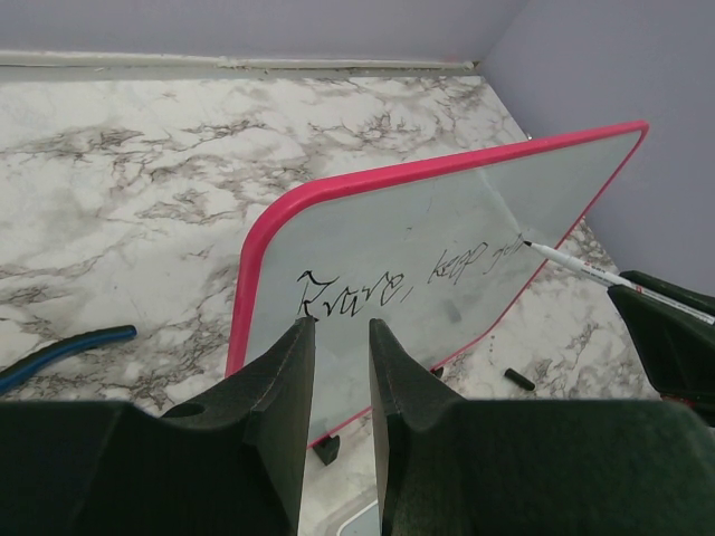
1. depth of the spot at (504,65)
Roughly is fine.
Around 861 mm.
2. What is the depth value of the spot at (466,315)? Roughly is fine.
Around 382 mm.
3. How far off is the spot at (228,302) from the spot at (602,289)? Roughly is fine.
Around 604 mm.
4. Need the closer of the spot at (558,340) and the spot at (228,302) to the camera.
The spot at (228,302).
